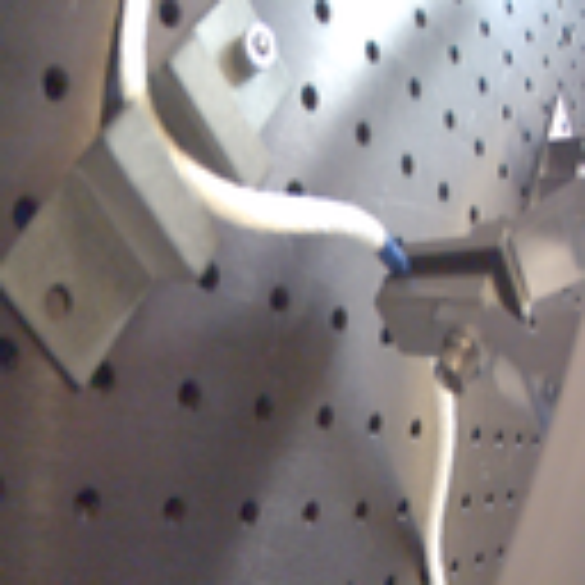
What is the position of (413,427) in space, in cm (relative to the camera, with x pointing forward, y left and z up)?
(19.2, -4.8, -4.1)

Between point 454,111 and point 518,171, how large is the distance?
6.4cm

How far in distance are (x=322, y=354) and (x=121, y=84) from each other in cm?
8.7

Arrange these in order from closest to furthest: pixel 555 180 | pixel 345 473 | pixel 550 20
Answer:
pixel 345 473 → pixel 555 180 → pixel 550 20

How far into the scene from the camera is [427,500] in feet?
0.635

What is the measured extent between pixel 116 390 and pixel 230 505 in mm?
44

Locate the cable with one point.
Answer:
(276, 212)

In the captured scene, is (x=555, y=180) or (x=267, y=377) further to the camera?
(x=555, y=180)

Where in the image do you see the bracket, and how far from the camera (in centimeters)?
[116, 207], 10.1 centimeters

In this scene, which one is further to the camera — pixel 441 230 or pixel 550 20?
pixel 550 20

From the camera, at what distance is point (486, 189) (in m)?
0.215

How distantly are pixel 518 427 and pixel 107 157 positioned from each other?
239 millimetres

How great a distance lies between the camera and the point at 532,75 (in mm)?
248

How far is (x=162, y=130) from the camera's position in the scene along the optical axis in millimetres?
108

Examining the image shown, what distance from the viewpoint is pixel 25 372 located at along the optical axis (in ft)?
0.326

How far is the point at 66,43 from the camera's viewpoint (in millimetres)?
102

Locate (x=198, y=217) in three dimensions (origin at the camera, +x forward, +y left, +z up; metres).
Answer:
(0.096, 0.020, 0.012)

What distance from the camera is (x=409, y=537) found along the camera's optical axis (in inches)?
7.38

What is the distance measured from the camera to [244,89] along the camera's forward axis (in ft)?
0.424
